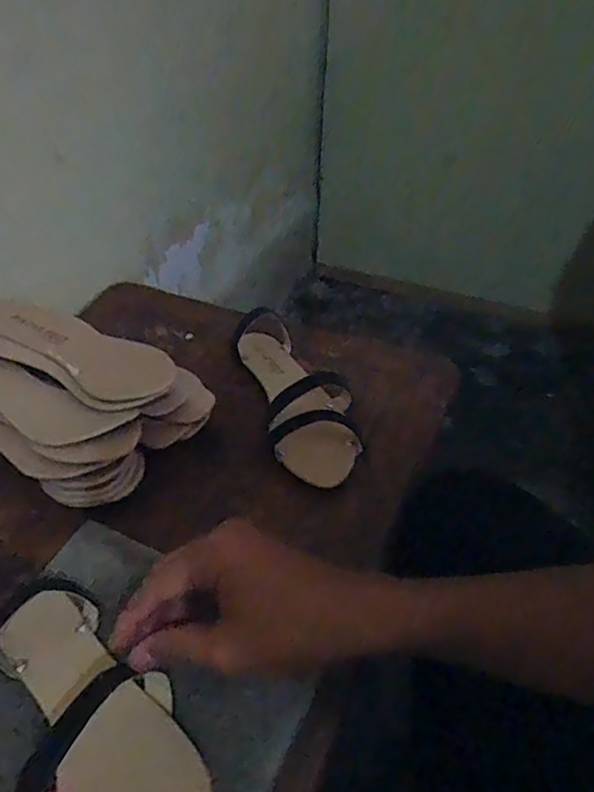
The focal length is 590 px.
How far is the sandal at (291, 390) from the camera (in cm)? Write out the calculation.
Endpoints: (263, 307), (328, 489)
True span ≈ 19.4 cm
Span in pixels = √((328 − 263)² + (489 − 307)²) = 193 px
Depth = focal length × true span / span in pixels = 590 × 19.4 / 193 = 59.3 cm
